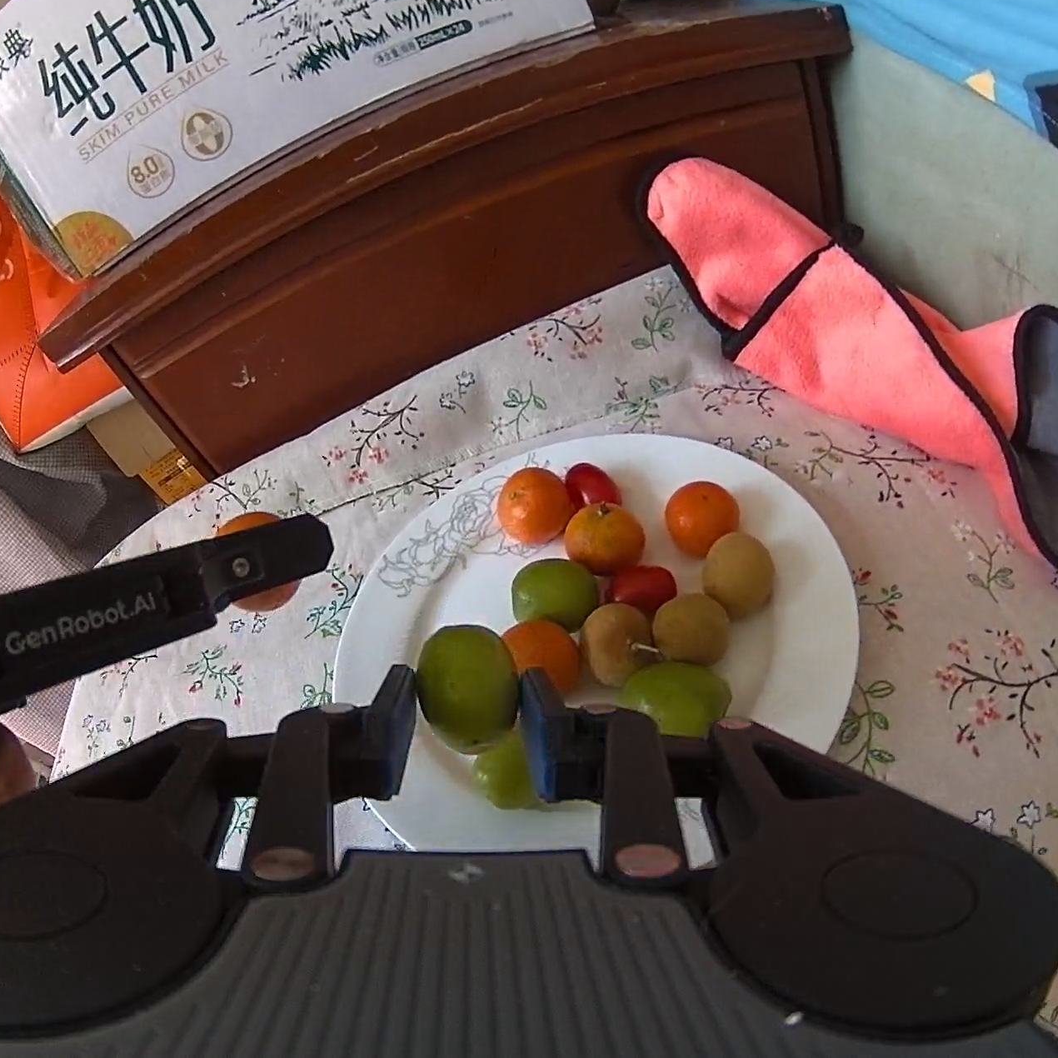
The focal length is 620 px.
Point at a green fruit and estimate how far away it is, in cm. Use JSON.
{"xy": [463, 684], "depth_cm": 13.5}
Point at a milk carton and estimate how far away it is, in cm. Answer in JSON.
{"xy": [222, 101], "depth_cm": 26.1}
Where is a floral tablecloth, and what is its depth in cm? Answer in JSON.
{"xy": [972, 642], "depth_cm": 16.5}
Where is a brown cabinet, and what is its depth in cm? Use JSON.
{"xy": [472, 226], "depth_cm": 29.3}
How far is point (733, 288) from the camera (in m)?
0.28
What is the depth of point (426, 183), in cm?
27.2
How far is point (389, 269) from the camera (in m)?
0.31
